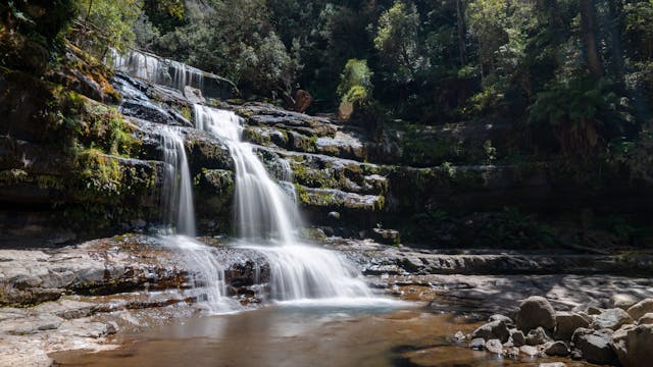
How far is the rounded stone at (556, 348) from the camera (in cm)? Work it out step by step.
Edge pixels: (542, 349), (569, 350)
Real size ≈ 34.0 cm
Size in the image = √((569 − 542)² + (350 − 349)²) = 27 px
Focal length ≈ 440 px
Depth = focal length × real size ÷ size in the image = 440 × 34.0 ÷ 27 = 554.1 cm
